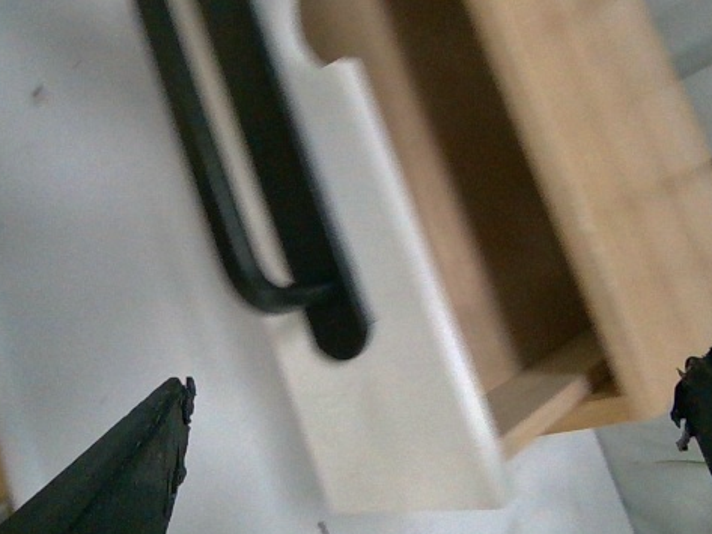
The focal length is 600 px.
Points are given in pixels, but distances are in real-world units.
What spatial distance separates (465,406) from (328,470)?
7.0 centimetres

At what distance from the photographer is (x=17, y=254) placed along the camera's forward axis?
0.963 feet

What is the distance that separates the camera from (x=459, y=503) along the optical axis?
0.585 feet

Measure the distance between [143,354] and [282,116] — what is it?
7.17 inches

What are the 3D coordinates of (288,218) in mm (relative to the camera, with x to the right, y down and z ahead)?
(-22, -16, 197)

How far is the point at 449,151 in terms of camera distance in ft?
1.10

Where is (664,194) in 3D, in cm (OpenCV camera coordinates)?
(16.5, -3.9, 31.6)

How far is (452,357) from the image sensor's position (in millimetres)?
173

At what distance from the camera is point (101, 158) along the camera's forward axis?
13.38 inches

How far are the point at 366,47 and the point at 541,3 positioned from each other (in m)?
0.09

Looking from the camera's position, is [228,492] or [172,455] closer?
[172,455]

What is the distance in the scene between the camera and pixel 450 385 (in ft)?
0.56

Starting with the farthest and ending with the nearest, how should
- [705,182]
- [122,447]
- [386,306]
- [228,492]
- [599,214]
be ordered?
[705,182], [228,492], [599,214], [386,306], [122,447]

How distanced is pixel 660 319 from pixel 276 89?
183 mm

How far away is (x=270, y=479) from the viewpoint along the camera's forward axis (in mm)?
347

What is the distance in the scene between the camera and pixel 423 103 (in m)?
0.33

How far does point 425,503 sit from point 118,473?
130mm

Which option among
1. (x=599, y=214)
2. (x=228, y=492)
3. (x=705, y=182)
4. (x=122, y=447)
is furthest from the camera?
(x=705, y=182)

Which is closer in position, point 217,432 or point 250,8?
point 250,8

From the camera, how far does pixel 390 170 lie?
18.0cm

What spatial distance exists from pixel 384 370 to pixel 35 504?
12.4cm

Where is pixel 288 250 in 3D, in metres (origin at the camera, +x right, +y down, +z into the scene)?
(-0.022, -0.006, 0.199)

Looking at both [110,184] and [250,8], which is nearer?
[250,8]
